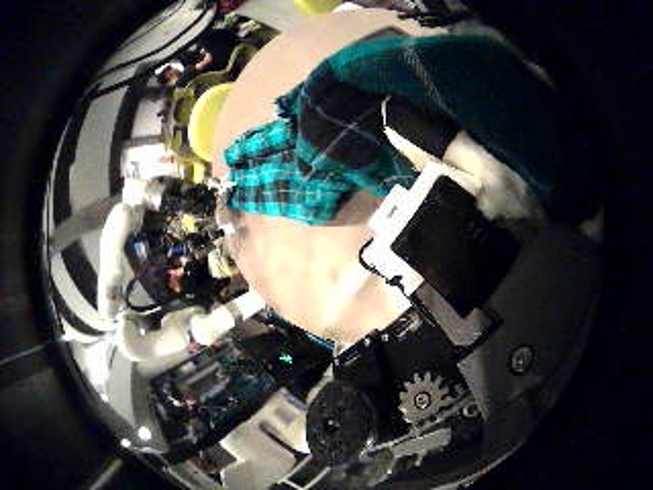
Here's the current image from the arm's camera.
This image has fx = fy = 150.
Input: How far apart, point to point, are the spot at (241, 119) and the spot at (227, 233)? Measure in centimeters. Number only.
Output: 41.1
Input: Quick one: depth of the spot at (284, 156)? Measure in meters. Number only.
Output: 0.269
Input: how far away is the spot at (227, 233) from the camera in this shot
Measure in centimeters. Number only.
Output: 54.6
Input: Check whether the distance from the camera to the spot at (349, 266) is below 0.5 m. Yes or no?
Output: Yes.
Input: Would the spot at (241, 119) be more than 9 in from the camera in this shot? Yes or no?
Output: Yes.
